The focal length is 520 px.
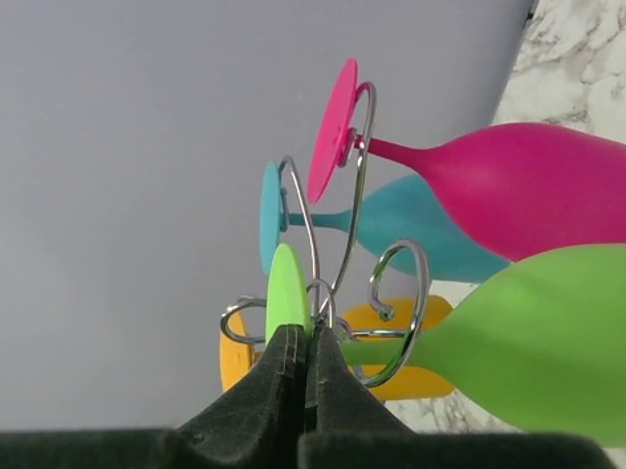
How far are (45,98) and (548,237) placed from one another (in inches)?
22.86

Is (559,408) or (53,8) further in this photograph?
(53,8)

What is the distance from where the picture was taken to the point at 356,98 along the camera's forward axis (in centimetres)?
25.5

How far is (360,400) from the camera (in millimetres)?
85

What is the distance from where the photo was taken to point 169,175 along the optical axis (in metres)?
0.677

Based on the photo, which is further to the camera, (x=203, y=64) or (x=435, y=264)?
(x=203, y=64)

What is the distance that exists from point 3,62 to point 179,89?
0.627 ft

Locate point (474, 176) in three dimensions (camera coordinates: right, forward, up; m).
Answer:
(0.083, 0.267, 0.029)

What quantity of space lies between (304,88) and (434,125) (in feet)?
0.642

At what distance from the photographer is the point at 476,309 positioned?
17.0cm

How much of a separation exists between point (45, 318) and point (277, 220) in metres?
0.505

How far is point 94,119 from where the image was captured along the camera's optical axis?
2.098 ft

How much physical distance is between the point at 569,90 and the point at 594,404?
520 mm

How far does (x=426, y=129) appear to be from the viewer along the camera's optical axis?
74.5 centimetres

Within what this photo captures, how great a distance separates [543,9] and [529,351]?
25.17 inches

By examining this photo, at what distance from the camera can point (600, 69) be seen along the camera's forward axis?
1.809ft

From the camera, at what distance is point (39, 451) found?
0.032 meters

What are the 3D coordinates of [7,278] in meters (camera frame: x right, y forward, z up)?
(-0.386, 0.662, -0.057)

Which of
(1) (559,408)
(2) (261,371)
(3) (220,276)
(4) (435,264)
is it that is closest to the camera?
(2) (261,371)

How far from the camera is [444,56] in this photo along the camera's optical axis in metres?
0.722

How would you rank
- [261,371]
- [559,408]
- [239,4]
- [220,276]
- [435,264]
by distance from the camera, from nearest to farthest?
1. [261,371]
2. [559,408]
3. [435,264]
4. [239,4]
5. [220,276]

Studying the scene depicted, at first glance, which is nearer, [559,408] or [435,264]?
[559,408]

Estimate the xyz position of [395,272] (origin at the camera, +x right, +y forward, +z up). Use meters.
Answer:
(0.127, 0.793, -0.059)
